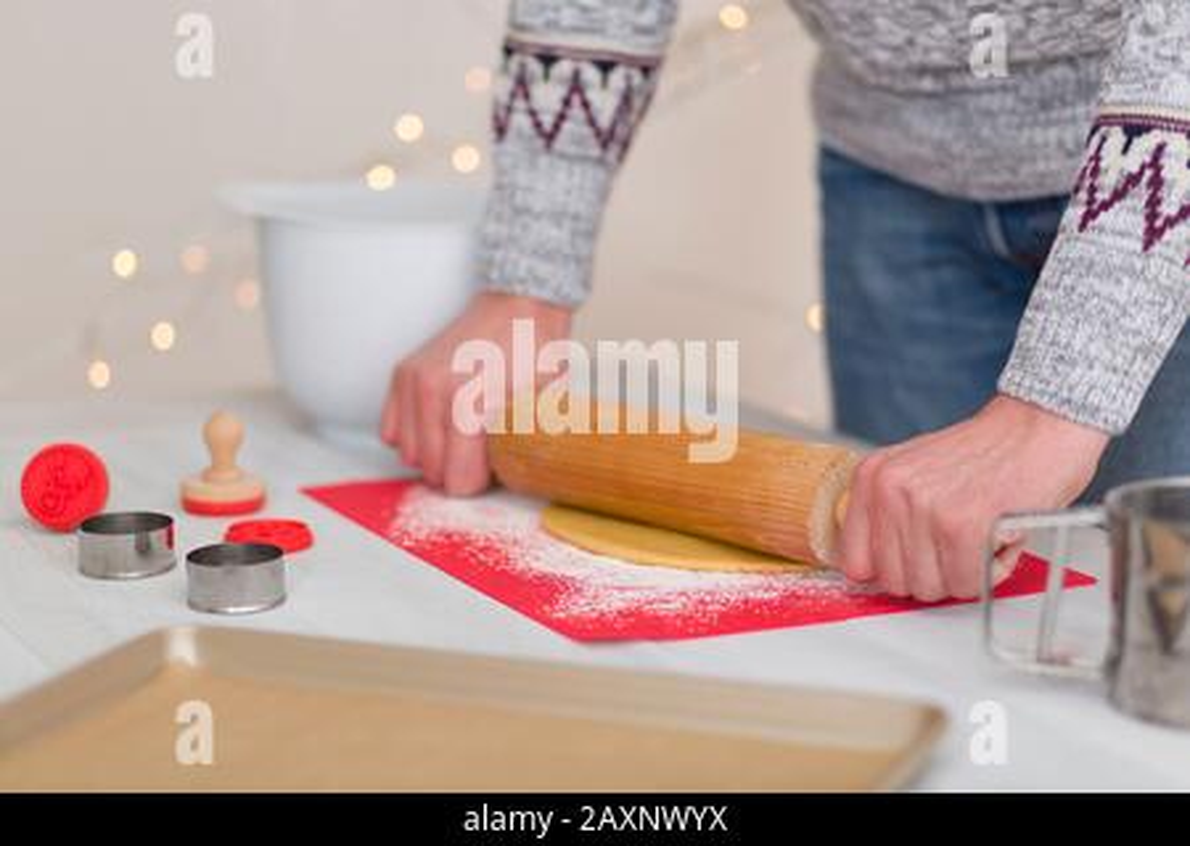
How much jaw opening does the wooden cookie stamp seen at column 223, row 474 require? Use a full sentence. The physical width of the wooden cookie stamp seen at column 223, row 474 comes out to 0.07 metres.
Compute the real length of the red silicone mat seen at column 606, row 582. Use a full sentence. At full length, the red silicone mat seen at column 606, row 582 measures close to 0.48 metres.
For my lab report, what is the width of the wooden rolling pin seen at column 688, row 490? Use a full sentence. The true width of the wooden rolling pin seen at column 688, row 490 is 0.06 metres.
